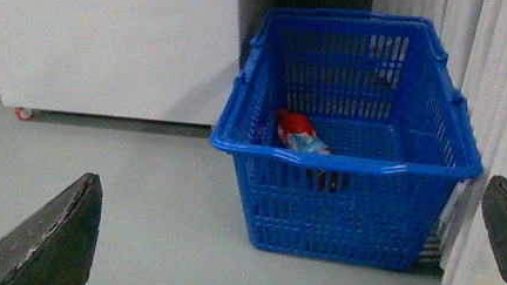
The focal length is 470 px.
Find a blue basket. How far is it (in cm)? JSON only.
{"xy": [350, 194], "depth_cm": 63.3}
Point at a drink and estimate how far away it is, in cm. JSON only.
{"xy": [299, 135], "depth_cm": 88.1}
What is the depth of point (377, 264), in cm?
71.0
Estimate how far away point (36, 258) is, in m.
0.07
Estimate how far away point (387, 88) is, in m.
0.95
